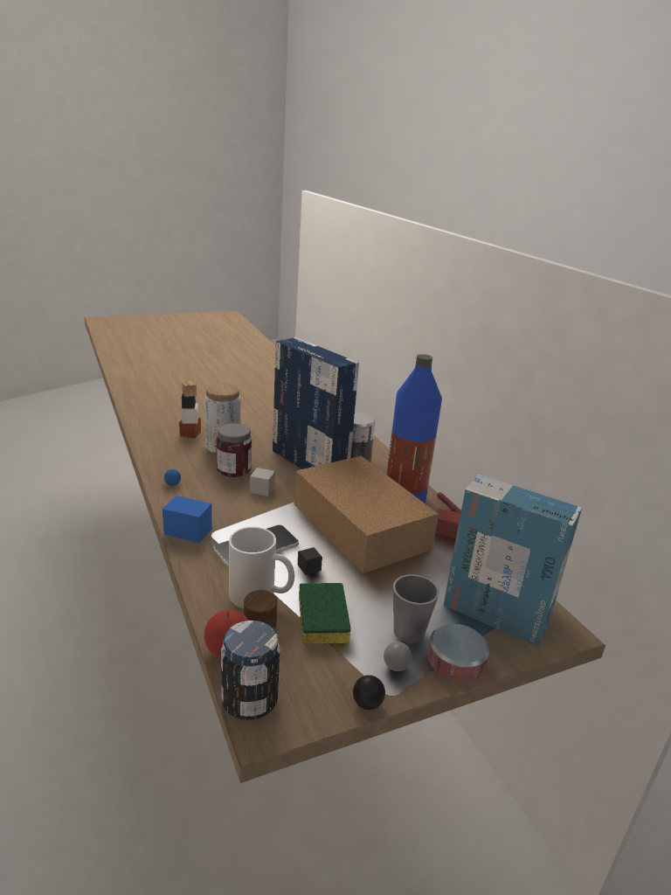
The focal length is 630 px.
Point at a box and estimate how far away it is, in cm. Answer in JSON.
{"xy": [364, 512], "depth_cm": 111.8}
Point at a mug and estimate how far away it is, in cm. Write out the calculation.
Position in the image: (254, 565)
Edges: (229, 567), (293, 567)
Size in pixels = 293 - 229 = 64 px
Real size: about 9.8 cm
Depth = focal length * real size / size in pixels = 630 * 9.8 / 64 = 96.5 cm
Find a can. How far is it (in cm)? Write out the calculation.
Position in the image: (458, 652)
Edges: (429, 645), (486, 659)
Size in pixels = sqrt((486 - 429)^2 + (659 - 645)^2) = 59 px
Real size: about 8.1 cm
Depth = focal length * real size / size in pixels = 630 * 8.1 / 59 = 86.5 cm
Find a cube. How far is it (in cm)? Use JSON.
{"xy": [190, 429], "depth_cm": 149.9}
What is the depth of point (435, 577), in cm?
109.5
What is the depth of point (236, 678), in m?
0.770
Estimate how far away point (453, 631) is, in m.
0.927
